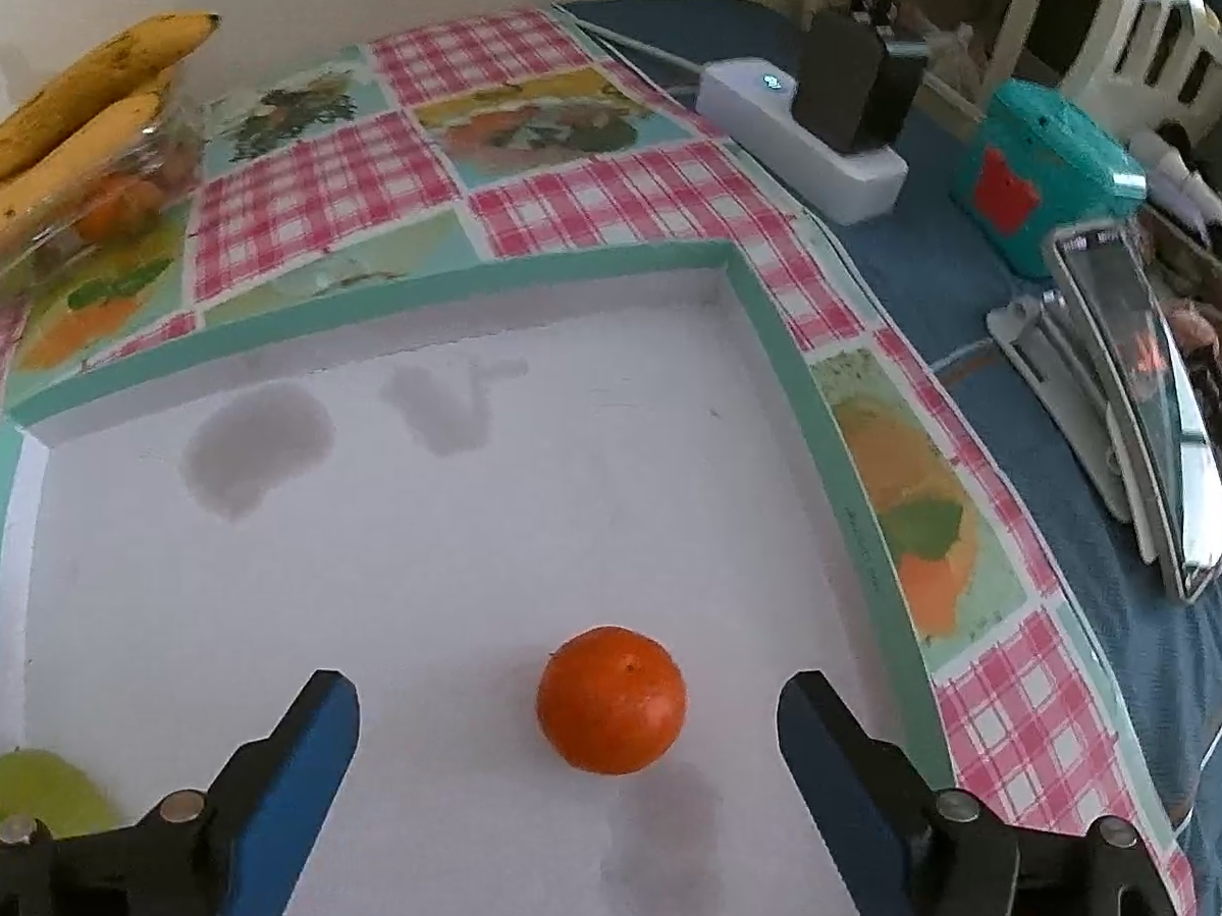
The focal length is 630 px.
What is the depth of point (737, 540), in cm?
18.1
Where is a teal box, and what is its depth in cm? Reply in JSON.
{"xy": [1045, 180], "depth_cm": 19.7}
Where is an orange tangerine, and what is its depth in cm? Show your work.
Position in the image: (612, 700)
Opposite edges: (538, 683), (685, 720)
Span in the image = sqrt((685 - 538)^2 + (720 - 683)^2) = 152 px
True span: about 3.6 cm
Depth = focal length * true span / span in the image = 630 * 3.6 / 152 = 14.9 cm
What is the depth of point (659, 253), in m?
0.20
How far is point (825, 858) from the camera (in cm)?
14.3
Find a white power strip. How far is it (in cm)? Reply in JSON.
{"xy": [800, 140], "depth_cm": 23.6}
